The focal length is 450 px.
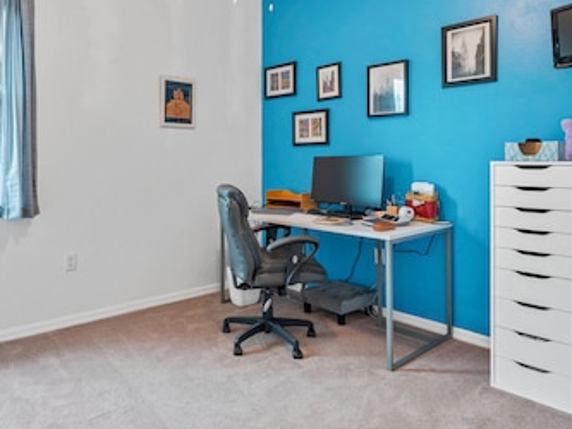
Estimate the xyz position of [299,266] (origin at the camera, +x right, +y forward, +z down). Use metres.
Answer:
(0.06, 2.78, 0.30)

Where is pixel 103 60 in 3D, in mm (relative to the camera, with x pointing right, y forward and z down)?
(-1347, 3055, -1134)

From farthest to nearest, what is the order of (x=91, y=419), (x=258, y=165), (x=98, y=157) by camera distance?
(x=258, y=165)
(x=98, y=157)
(x=91, y=419)

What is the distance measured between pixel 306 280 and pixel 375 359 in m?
0.59

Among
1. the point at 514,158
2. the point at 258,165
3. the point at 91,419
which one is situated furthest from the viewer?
the point at 258,165

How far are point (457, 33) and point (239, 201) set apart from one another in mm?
1803

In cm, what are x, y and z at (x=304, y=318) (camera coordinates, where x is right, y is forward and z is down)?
(11, 343, 73)

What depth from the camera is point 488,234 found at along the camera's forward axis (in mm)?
3044

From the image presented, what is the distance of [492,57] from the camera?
286cm

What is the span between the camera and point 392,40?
10.8 feet

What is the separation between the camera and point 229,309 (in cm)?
357

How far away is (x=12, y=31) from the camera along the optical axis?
2492 mm

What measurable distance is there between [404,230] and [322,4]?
6.85ft

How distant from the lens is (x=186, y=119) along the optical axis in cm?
365

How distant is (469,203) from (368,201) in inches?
24.6

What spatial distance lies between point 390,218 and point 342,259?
908 mm

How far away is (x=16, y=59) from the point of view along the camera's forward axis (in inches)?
99.0

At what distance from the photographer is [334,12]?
11.8 ft

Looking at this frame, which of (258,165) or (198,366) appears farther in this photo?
(258,165)

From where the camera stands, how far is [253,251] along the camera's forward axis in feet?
8.88

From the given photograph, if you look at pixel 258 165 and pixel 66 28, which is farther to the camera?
pixel 258 165

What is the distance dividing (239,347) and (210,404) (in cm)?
56

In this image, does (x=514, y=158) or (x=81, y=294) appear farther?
(x=81, y=294)
